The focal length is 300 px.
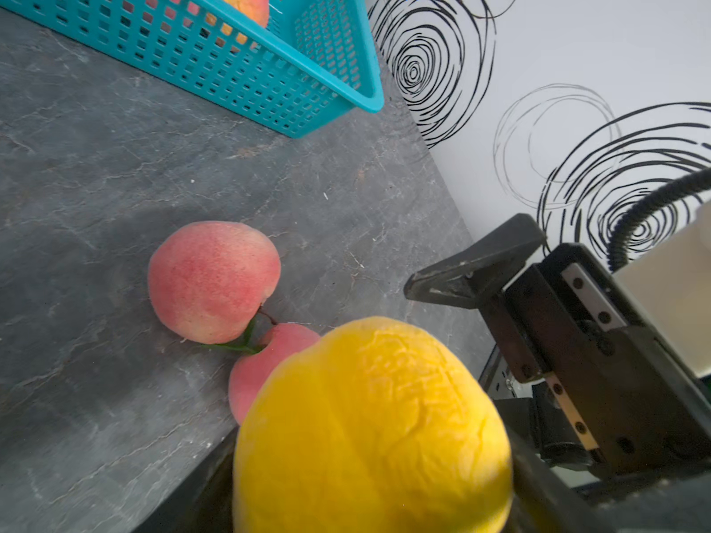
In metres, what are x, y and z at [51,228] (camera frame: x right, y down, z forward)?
(-0.186, -0.022, 0.192)

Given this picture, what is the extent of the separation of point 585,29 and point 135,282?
677 millimetres

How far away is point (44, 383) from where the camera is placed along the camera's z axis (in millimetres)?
168

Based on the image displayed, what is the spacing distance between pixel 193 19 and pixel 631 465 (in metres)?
0.346

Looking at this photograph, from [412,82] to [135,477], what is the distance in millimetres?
725

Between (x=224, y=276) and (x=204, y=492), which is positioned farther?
(x=224, y=276)

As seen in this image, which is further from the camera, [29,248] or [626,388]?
[29,248]

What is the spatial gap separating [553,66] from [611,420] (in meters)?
0.574

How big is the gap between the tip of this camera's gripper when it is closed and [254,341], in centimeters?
17.7

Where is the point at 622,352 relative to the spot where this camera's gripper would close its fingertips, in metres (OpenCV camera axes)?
(0.114, -0.016, 0.031)

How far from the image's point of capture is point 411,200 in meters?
0.494

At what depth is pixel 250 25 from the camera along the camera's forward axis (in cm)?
20.8

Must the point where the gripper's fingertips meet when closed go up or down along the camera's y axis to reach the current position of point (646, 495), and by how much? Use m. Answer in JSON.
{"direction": "down", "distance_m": 0.018}

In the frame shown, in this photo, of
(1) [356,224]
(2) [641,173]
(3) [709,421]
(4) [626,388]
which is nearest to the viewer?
(3) [709,421]

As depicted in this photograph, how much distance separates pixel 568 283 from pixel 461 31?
595 mm

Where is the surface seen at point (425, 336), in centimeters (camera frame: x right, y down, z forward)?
(2.1, 2.0, 8.9)

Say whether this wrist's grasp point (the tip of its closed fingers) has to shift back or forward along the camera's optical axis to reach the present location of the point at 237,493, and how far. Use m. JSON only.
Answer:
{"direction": "back", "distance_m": 0.025}

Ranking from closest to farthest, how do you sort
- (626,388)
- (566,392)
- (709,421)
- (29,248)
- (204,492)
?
(204,492) → (709,421) → (626,388) → (566,392) → (29,248)

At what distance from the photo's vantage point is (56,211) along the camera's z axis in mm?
195

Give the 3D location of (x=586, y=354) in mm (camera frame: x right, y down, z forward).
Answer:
(115, 41, 142)

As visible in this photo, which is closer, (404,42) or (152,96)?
(152,96)

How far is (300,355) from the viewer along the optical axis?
9.0 centimetres

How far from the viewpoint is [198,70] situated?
255 millimetres

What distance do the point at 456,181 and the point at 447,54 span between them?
0.232m

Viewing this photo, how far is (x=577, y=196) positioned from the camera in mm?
527

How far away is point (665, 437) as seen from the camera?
11.3 cm

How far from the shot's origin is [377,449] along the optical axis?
0.067 meters
